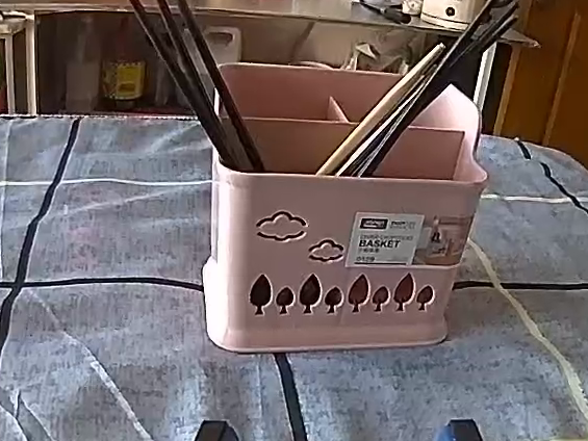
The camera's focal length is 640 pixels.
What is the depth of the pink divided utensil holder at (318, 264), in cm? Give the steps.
True size: about 14.4 cm
Opposite edges: (211, 204), (471, 224)
Size in the image = sqrt((471 - 211)^2 + (224 - 204)^2) = 261 px
Depth = focal length * true size / size in the image = 640 * 14.4 / 261 = 35.3 cm
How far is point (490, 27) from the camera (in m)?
0.29
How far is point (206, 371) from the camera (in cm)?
33.7
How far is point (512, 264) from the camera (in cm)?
48.6
